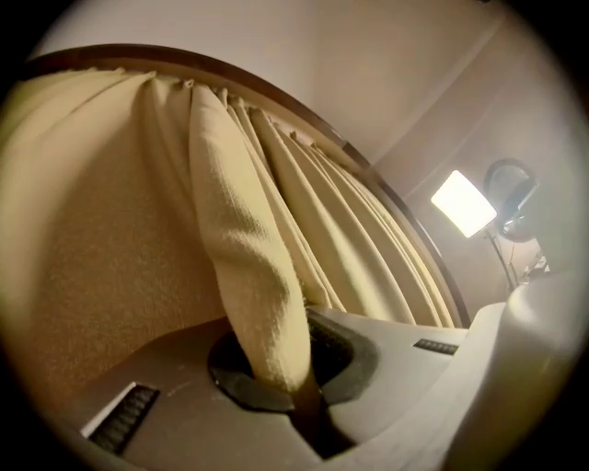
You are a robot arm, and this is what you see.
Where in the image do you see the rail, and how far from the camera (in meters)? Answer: x=363, y=163, 0.846 metres
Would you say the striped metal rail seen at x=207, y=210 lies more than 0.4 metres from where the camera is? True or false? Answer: I don't see any striped metal rail in this image.
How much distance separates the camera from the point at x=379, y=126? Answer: 1.233 metres
